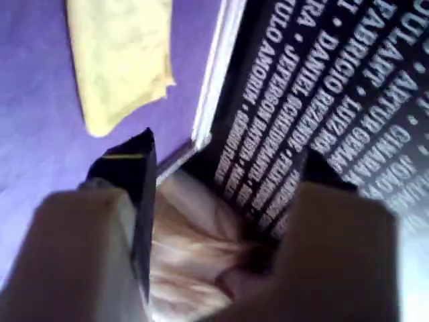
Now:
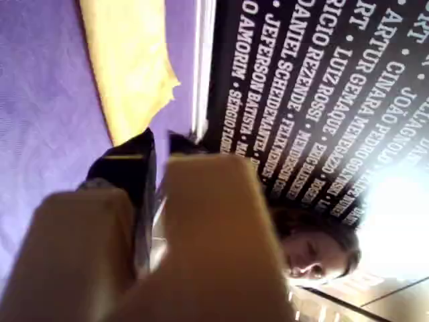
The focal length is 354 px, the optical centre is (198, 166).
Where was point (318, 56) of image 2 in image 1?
[328, 101]
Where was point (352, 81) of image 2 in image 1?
[355, 137]
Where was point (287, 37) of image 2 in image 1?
[302, 74]
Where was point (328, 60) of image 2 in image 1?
[336, 109]
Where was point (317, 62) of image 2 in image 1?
[326, 108]
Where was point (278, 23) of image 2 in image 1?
[296, 57]
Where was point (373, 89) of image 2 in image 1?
[374, 151]
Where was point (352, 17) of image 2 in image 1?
[367, 71]
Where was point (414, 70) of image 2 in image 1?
[418, 143]
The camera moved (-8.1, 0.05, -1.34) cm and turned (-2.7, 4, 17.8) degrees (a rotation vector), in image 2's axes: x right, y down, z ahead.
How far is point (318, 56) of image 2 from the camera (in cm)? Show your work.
In image 1: (328, 101)
Lens distortion: small
Corrected for the turn = (328, 101) rotated by (2.7, -4, -17.8) degrees = (274, 53)
Parallax in x = 274 − 318 = -44 px
Pixels from centre = 274 − 198 = 76 px
Depth = (focal length × move right − pixels from centre × move ahead) ÷ parallax = (354 × (-8.1) − 76 × (-1.34)) ÷ (-44) = (-2867.4 − (-101.84)) ÷ (-44) = -2765.56 ÷ (-44) = 62.9 cm
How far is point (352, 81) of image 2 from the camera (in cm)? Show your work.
In image 1: (355, 137)
Lens distortion: small
Corrected for the turn = (355, 137) rotated by (2.7, -4, -17.8) degrees = (309, 79)
Parallax in x = 309 − 352 = -43 px
Pixels from centre = 309 − 198 = 111 px
Depth = (focal length × move right − pixels from centre × move ahead) ÷ parallax = (354 × (-8.1) − 111 × (-1.34)) ÷ (-43) = (-2867.4 − (-148.74)) ÷ (-43) = -2718.66 ÷ (-43) = 63.2 cm
